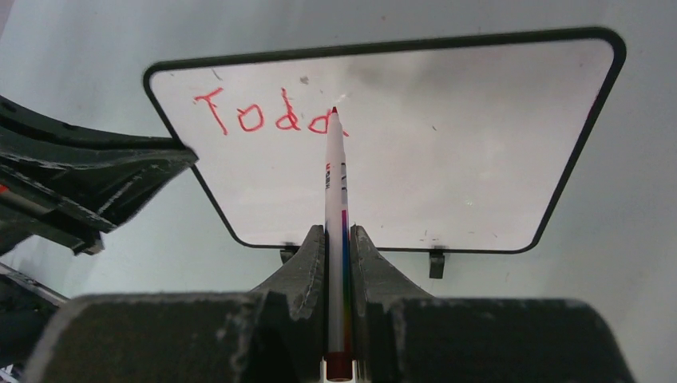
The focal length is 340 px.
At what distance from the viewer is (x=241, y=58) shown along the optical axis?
0.21 meters

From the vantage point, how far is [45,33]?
0.47 metres

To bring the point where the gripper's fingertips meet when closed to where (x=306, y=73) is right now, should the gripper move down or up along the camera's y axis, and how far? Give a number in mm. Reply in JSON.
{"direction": "up", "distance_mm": 91}

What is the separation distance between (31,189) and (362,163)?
0.21 m

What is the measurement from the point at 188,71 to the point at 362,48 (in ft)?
0.38

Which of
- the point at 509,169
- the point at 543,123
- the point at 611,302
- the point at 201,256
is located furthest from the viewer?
the point at 201,256

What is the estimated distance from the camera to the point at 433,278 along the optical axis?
0.34 meters

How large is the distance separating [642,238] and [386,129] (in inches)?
11.08

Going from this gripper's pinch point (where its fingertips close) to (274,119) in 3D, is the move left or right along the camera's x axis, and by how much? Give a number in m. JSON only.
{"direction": "left", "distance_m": 0.047}

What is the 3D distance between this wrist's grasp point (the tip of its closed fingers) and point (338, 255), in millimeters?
32

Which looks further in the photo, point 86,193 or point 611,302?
point 611,302

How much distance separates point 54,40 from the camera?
46.7 centimetres

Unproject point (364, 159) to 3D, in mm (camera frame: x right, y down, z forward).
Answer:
(18, -26, 261)

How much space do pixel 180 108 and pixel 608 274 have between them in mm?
405

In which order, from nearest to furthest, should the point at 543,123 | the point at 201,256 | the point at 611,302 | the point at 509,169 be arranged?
the point at 543,123
the point at 509,169
the point at 611,302
the point at 201,256

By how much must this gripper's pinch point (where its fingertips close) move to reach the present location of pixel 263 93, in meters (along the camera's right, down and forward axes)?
(-0.052, -0.083, 0.079)

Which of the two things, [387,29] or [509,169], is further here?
[387,29]

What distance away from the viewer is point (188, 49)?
42.7 cm

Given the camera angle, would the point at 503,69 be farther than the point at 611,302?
No

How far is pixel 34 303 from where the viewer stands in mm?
438

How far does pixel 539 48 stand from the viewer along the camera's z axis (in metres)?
0.18

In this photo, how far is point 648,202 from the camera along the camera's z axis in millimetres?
322

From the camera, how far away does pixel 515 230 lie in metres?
0.30

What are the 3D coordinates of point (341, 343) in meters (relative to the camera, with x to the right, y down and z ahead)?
(0.000, 0.041, 0.094)

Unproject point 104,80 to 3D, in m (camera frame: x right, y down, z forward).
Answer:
(-0.313, -0.148, 0.448)

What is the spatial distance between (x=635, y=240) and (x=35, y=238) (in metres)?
0.70

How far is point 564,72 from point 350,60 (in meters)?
0.12
